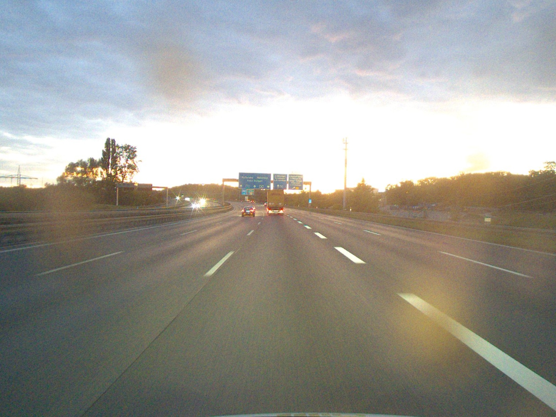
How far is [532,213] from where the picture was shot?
42152 mm

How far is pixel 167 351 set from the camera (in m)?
5.90

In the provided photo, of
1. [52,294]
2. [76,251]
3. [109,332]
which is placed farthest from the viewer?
[76,251]

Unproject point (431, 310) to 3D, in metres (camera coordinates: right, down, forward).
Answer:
(2.26, 1.43, 8.22)

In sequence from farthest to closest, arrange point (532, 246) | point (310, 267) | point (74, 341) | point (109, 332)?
point (532, 246), point (310, 267), point (109, 332), point (74, 341)

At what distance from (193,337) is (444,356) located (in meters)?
2.82

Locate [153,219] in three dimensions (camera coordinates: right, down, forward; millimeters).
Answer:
(-11023, 907, 49962)

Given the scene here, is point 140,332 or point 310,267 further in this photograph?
point 310,267

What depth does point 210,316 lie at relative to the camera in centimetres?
773

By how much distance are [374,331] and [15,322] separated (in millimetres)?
4595

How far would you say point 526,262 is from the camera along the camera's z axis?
15090mm

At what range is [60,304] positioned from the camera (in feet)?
28.6

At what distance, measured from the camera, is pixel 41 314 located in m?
7.97

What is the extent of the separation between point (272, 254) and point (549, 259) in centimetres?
811

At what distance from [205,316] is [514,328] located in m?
4.01

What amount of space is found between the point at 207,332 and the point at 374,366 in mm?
2260

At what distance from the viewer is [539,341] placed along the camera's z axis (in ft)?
20.8

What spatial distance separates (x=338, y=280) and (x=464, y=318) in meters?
4.29

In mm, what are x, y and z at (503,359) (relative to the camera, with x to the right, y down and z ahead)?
(2259, 1441, 5570)

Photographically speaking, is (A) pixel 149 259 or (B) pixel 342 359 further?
(A) pixel 149 259

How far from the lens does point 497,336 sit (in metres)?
6.55

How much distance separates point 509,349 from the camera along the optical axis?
595 centimetres

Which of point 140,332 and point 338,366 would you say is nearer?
point 338,366
